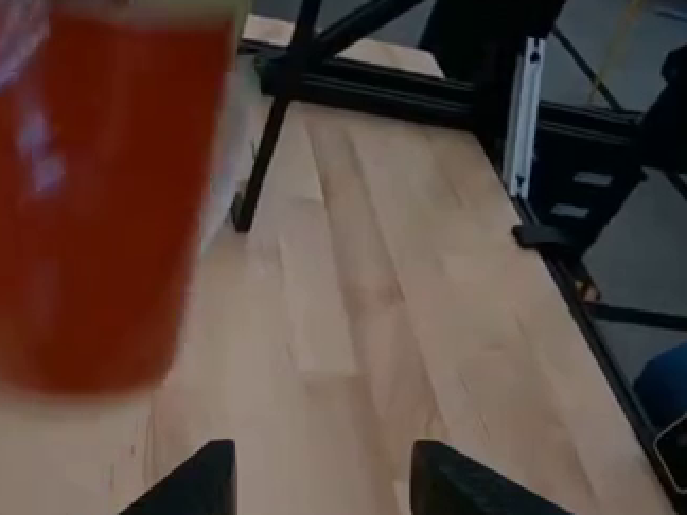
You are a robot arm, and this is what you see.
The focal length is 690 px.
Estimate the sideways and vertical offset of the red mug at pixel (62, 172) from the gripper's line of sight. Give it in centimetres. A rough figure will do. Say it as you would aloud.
left: six centimetres, up: four centimetres
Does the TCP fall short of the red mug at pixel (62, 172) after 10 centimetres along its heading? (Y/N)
N
